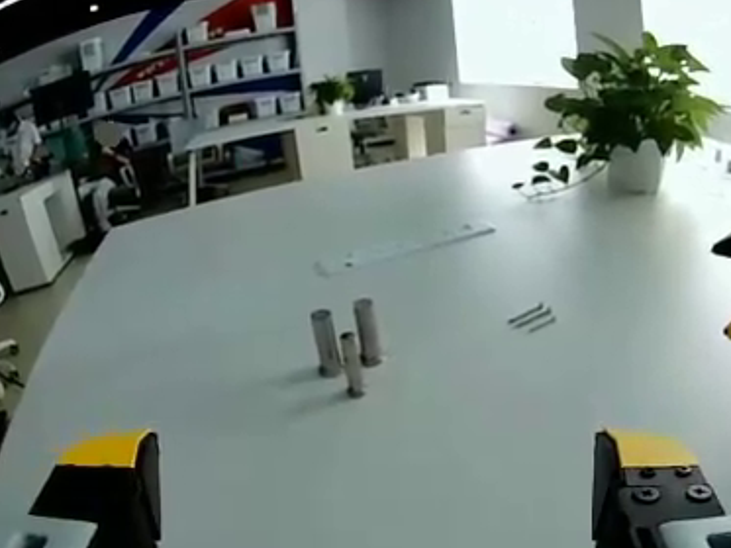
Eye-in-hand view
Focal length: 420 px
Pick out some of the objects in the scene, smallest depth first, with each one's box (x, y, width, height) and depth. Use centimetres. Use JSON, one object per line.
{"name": "metal cylinder", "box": [341, 333, 24, 64], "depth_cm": 33.5}
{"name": "metal cylinder", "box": [312, 309, 31, 69], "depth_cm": 36.5}
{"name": "metal cylinder", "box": [355, 297, 27, 71], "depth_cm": 38.6}
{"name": "green potted plant", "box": [539, 31, 186, 163], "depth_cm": 65.5}
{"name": "black computer monitor", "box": [31, 72, 61, 53], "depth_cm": 274.5}
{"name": "white desk", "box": [184, 98, 302, 108], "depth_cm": 292.6}
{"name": "green potted plant", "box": [310, 76, 45, 39], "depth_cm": 324.6}
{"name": "black computer monitor", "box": [347, 70, 37, 36], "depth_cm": 363.1}
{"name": "white storage bin", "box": [155, 70, 25, 28], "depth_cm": 436.4}
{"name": "white storage bin", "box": [251, 2, 25, 31], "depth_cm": 441.0}
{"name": "white storage bin", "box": [188, 65, 24, 25], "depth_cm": 441.9}
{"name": "white storage bin", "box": [267, 49, 25, 25], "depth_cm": 472.3}

